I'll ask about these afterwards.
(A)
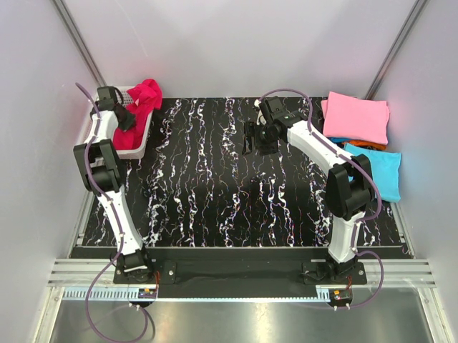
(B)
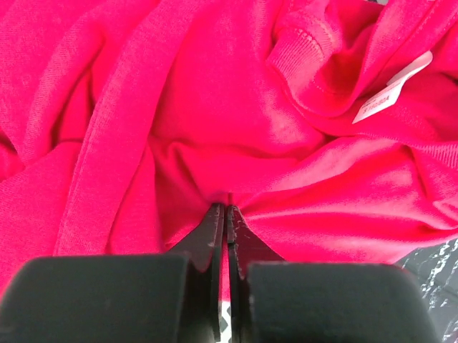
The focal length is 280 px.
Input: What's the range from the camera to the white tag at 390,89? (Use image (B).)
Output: Roughly 12.3 cm.
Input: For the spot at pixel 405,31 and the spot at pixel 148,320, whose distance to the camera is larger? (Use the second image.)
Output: The spot at pixel 405,31.
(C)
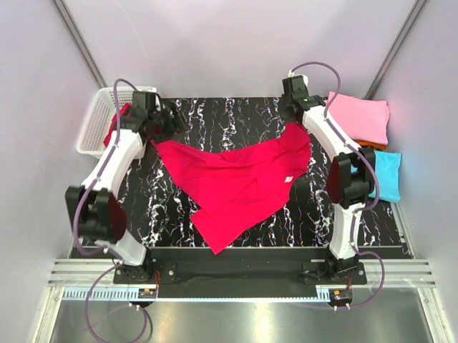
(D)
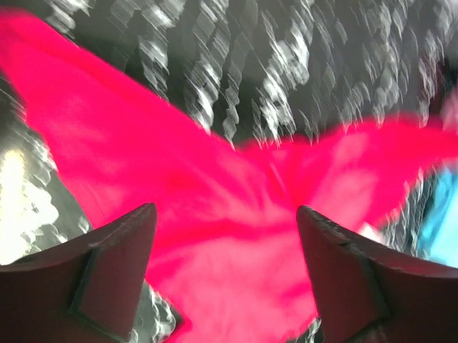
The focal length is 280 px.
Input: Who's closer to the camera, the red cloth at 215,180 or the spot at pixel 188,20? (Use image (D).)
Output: The spot at pixel 188,20.
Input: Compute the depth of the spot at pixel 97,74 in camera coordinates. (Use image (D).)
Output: Roughly 27.1 cm.
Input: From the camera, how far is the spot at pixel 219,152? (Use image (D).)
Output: Roughly 34.8 cm.
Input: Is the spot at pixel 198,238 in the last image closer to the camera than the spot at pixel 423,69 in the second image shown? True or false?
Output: False.
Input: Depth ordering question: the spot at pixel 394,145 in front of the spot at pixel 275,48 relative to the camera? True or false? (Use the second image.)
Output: False.
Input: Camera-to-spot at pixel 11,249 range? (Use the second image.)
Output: Roughly 10.6 cm.
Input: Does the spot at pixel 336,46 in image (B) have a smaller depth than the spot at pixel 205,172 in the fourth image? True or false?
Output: True.
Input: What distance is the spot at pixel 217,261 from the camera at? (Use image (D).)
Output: Roughly 37.6 cm.
